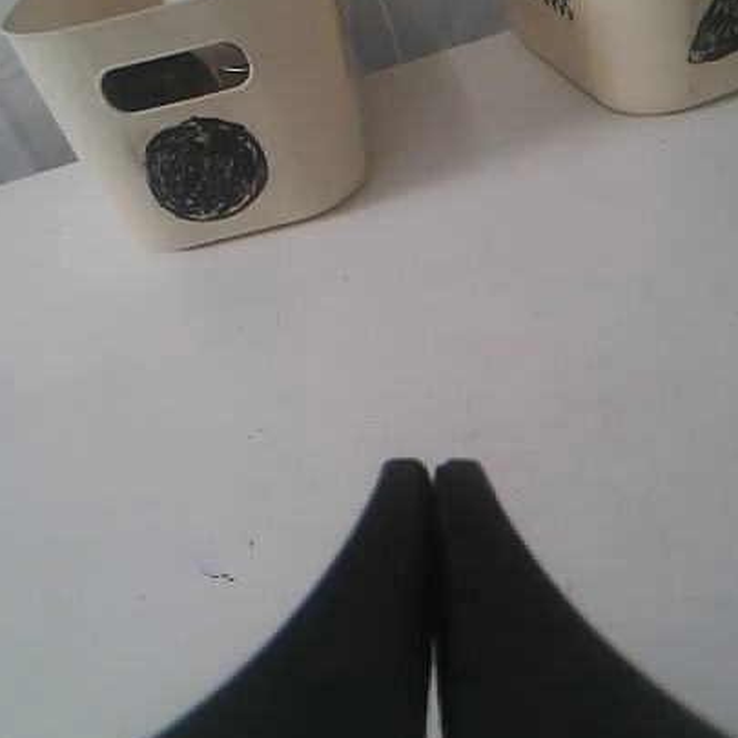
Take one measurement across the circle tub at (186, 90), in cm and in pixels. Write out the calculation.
Real size ≈ 15.8 cm
Opposite edges: (53, 115), (343, 36)
Apparent size = √((343 - 53)² + (115 - 36)²) = 301 px
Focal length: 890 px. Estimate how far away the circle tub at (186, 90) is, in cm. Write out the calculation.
Distance from the camera = focal length × real size / apparent size = 890 × 15.8 / 301 = 46.7 cm
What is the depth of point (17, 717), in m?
0.29
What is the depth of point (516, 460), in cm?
33.0
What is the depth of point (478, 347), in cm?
39.3
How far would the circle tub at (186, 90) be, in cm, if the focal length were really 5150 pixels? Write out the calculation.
Distance from the camera = focal length × real size / apparent size = 5150 × 15.8 / 301 = 270.3 cm
